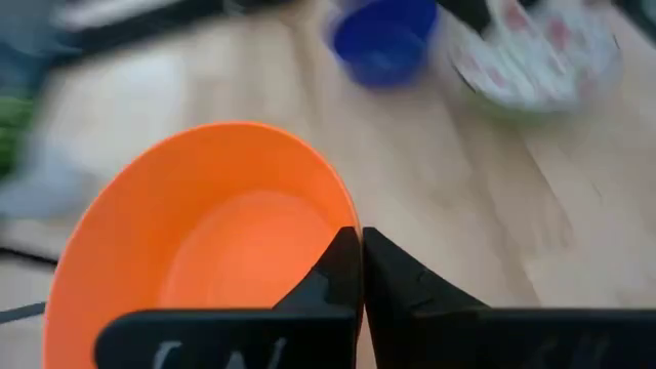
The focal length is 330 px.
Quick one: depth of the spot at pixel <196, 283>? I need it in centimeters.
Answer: Roughly 15.3 centimeters from the viewpoint.
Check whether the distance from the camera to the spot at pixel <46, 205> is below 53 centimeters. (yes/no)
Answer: Yes.
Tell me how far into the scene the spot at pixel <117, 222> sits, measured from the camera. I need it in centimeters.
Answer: Approximately 13.9 centimeters.
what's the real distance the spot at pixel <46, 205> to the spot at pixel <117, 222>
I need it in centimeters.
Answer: Around 30.8 centimeters, point to point.
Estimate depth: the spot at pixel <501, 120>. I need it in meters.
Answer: 0.302 meters, roughly.
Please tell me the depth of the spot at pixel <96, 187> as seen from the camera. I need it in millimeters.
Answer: Close to 373 millimeters.
